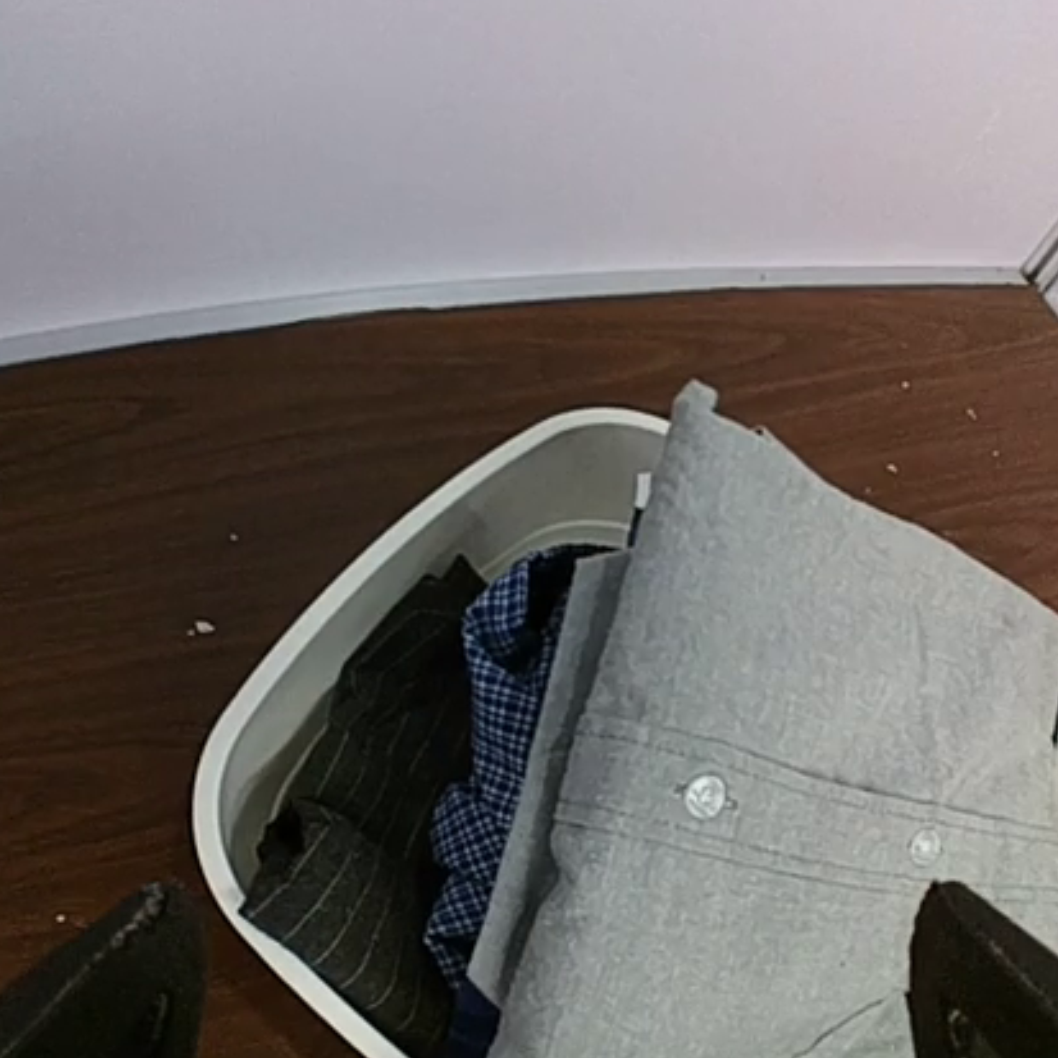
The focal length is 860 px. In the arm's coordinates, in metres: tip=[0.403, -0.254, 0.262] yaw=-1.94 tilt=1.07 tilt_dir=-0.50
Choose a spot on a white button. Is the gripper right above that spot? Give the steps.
White button: at (705, 792)
Spot straight below the gripper: (419, 1001)
Error right in the picture ~ 0.064 m
Error up in the picture ~ 0.051 m
Picture right, in the arm's axes = (cos(yaw), sin(yaw)) = (cos(-1.94), sin(-1.94)) = (-0.361, -0.933)
Picture up, in the arm's axes = (-sin(yaw), cos(yaw)) = (0.933, -0.361)
Move = error right * picture right + error up * picture up = 0.064 * (-0.361, -0.933) + 0.051 * (0.933, -0.361) = (0.024, -0.078) m
Goal = tip + move = (0.403, -0.254) + (0.024, -0.078) = (0.427, -0.332) m
Distance to move = sqrt(0.024**2 + (-0.078)**2) = 0.082 m
Lined up (within 0.02 m)? 0.082 >= 0.02, so no
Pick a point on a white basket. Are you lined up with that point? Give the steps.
White basket: at (557, 485)
Spot straight below the gripper: (419, 1001)
Error right in the picture ~ 0.047 m
Error up in the picture ~ 0.221 m
Picture right, in the arm's axes = (cos(yaw), sin(yaw)) = (cos(-1.94), sin(-1.94)) = (-0.361, -0.933)
Picture up, in the arm's axes = (-sin(yaw), cos(yaw)) = (0.933, -0.361)
Move = error right * picture right + error up * picture up = 0.047 * (-0.361, -0.933) + 0.221 * (0.933, -0.361) = (0.189, -0.124) m
Goal = tip + move = (0.403, -0.254) + (0.189, -0.124) = (0.592, -0.378) m
Distance to move = sqrt(0.189**2 + (-0.124)**2) = 0.226 m
Lined up (within 0.02 m)? 0.226 >= 0.02, so no
